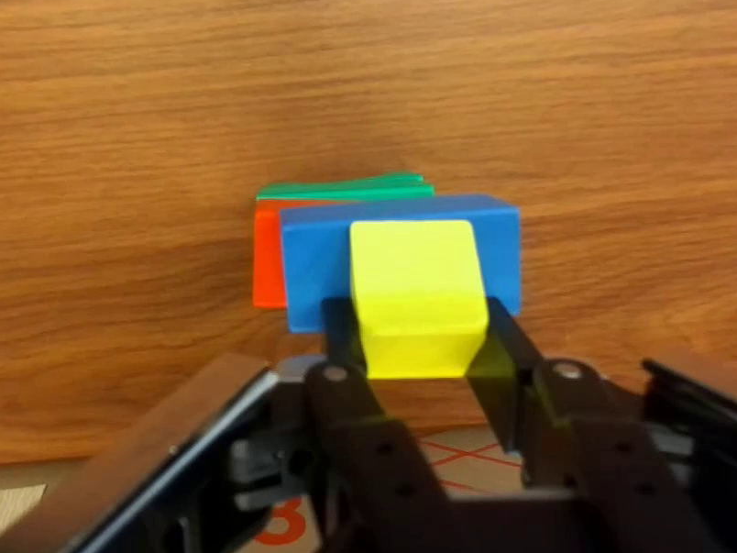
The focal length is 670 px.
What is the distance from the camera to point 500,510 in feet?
0.312

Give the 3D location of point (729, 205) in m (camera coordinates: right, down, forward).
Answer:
(0.158, -0.031, 0.313)

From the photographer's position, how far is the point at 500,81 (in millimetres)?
288

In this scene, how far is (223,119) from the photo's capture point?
11.00 inches

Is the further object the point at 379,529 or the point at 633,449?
the point at 633,449

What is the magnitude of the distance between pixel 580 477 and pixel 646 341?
24.9 centimetres

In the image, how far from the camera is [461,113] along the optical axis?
0.950 feet

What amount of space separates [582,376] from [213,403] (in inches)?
2.69

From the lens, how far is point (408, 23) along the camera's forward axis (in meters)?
0.278

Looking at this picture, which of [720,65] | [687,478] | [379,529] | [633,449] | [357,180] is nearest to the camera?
[379,529]

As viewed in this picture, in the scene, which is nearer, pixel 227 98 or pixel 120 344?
pixel 227 98

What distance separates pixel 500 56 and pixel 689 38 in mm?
79

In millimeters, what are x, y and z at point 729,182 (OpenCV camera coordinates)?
(157, -41, 310)

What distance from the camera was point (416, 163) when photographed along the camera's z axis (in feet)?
0.961

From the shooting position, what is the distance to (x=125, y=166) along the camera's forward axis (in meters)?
0.280

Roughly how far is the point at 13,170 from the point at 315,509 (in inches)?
8.95

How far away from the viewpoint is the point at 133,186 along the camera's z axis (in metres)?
0.282

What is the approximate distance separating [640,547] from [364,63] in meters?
0.236

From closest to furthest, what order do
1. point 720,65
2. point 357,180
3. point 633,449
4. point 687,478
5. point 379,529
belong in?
point 379,529 → point 633,449 → point 687,478 → point 357,180 → point 720,65

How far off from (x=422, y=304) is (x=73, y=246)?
7.56 inches

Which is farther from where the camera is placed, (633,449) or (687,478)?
(687,478)

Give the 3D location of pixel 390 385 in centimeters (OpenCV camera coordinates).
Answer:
(1.0, 5.1, 31.9)

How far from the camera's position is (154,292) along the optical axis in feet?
0.967
